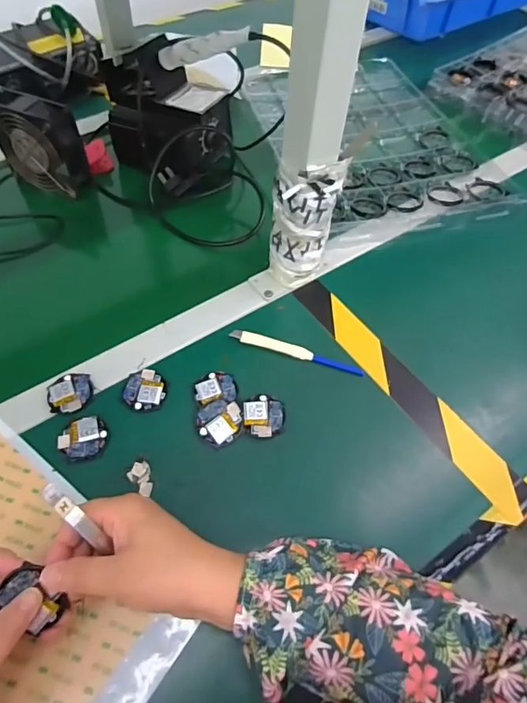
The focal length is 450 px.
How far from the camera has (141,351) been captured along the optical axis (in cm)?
46.8

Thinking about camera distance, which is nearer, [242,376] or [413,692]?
[413,692]

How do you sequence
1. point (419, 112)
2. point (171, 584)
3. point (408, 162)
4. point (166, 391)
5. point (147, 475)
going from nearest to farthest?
point (171, 584)
point (147, 475)
point (166, 391)
point (408, 162)
point (419, 112)

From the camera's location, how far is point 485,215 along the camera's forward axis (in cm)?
60.3

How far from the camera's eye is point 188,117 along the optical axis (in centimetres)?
57.8

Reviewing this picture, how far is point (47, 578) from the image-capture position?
286 mm

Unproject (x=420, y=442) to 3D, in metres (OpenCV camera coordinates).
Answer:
(0.147, 0.085, 0.442)

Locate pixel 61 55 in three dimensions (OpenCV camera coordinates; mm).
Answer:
(-349, -511, 709)

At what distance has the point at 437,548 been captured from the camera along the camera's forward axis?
0.400m

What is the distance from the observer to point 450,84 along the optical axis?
0.765 meters

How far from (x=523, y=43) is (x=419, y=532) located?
0.958 metres

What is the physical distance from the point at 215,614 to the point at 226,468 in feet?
0.450

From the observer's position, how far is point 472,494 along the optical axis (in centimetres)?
41.9

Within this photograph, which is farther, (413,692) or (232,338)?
(232,338)

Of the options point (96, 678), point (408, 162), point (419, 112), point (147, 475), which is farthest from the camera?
point (419, 112)

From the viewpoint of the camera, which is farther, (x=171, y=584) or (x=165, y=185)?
(x=165, y=185)

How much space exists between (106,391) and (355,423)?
246 mm

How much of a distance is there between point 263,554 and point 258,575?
0.67 inches

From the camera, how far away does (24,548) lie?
36.7 cm

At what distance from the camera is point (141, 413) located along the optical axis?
1.397 feet

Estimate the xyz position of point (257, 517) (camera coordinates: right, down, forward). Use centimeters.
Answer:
(-0.7, 14.7, 41.1)

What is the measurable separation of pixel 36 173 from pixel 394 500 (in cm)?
60.9

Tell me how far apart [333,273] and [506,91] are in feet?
1.675
